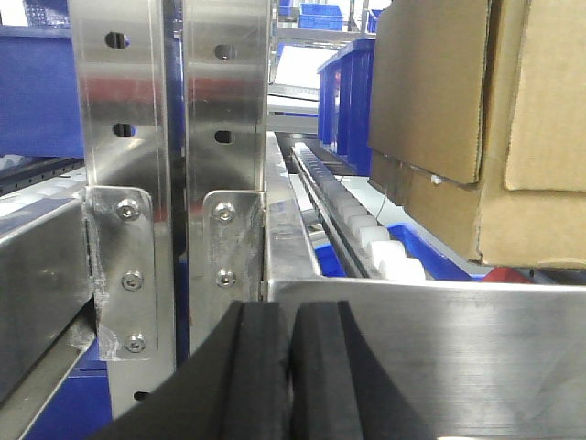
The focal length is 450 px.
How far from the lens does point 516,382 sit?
19.3cm

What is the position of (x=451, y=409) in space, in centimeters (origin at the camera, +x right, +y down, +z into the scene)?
(7.3, 8.9, 19.6)

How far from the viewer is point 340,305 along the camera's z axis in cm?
10.8

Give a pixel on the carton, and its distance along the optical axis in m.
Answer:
(513, 119), 0.255 m

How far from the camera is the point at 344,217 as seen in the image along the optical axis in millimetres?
394

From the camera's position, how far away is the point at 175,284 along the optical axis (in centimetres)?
30.4

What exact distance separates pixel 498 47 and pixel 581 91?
0.050 meters

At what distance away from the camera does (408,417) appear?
0.072 m

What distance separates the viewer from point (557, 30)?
9.63 inches

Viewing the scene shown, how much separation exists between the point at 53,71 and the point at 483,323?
0.658m

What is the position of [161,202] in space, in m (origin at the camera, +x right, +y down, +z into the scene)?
(-0.074, 0.001, 0.280)

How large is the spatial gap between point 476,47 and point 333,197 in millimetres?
230

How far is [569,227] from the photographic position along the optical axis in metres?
0.277

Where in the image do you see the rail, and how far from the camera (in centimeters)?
(475, 349), 19.0 centimeters

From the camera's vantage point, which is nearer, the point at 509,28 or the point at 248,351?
the point at 248,351

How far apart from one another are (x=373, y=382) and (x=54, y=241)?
0.228m

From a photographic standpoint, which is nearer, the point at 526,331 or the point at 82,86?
the point at 526,331

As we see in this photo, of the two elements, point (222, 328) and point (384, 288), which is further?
point (384, 288)

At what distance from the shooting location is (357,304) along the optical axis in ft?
0.582
